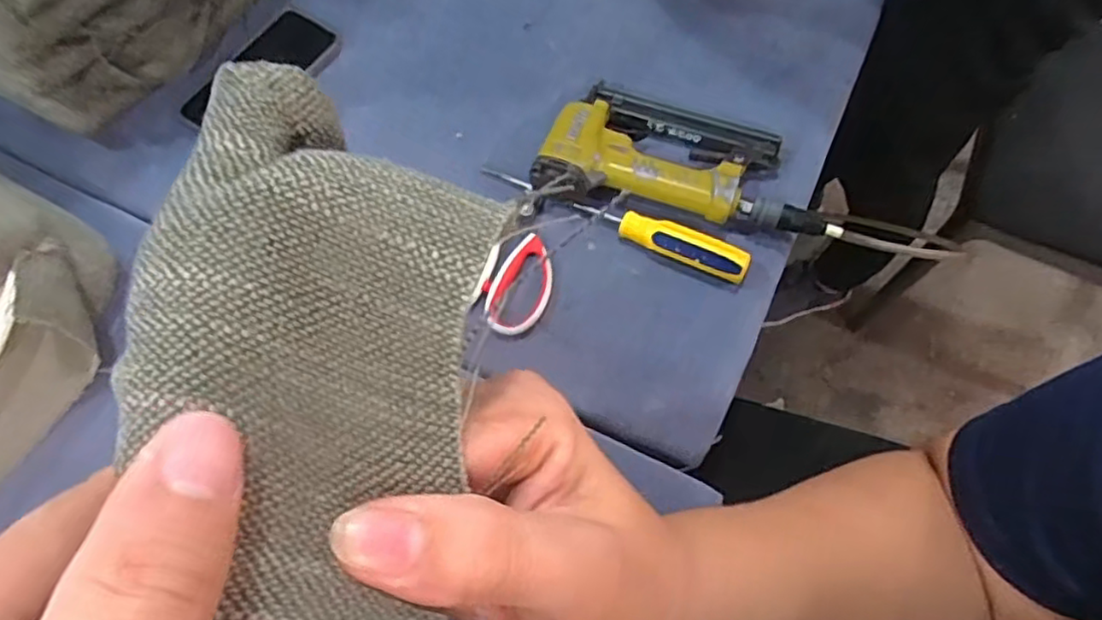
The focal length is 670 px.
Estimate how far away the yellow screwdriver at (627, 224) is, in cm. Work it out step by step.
Edges: (484, 167), (747, 271)
Actual size across the view ≈ 24.6 cm
Size in the image = sqrt((747 - 484)^2 + (271 - 167)^2) = 283 px
Depth = focal length * actual size / size in the image = 670 * 24.6 / 283 = 58.2 cm
